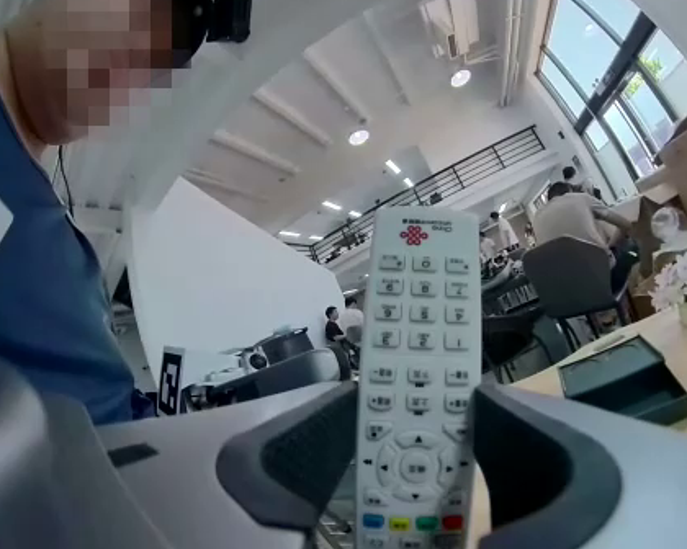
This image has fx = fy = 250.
Depth-wise, of the container near [627, 379] and the surface at [314, 283], the nearer is the container near [627, 379].
The surface at [233, 175] has a depth from the camera of 20 feet.
Of the long white remote control near [414, 401] and the surface at [584, 379], the more remote from the camera is the surface at [584, 379].
